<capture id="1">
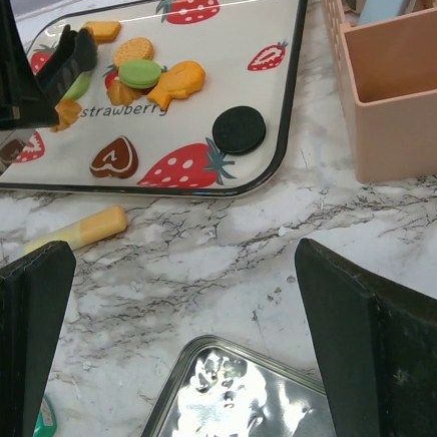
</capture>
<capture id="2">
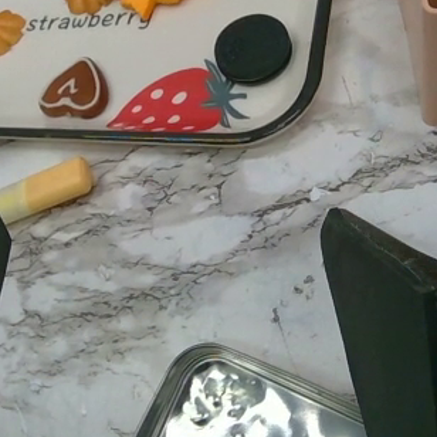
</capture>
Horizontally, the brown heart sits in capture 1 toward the left.
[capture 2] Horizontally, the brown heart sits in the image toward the left.
